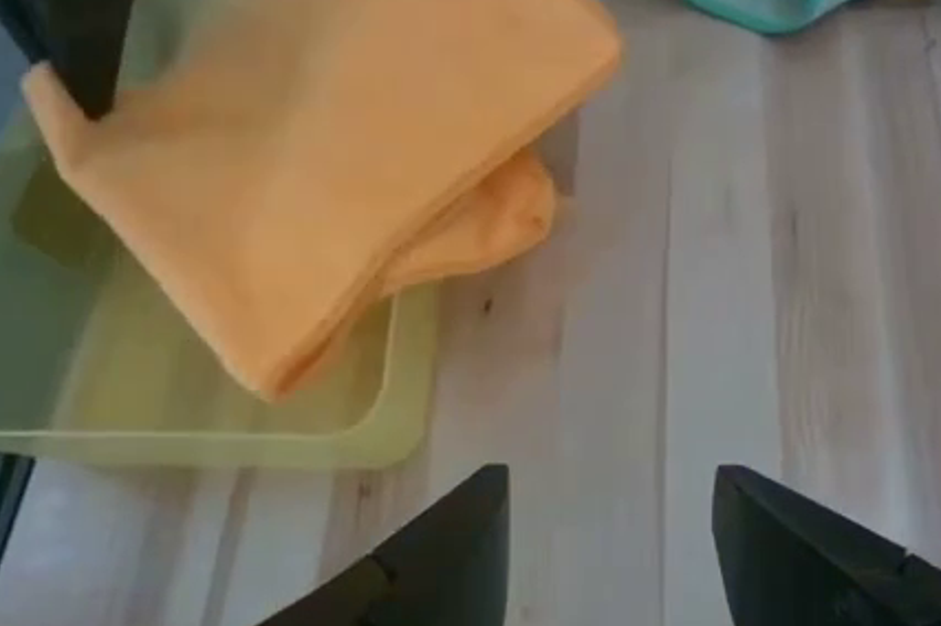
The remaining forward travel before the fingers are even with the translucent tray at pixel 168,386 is 0.199 m.
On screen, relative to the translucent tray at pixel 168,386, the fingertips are lower.
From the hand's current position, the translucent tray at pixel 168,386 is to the left.
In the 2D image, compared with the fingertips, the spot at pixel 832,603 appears lower.
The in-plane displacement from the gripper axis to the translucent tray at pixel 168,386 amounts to 0.180 m left and 0.063 m down.
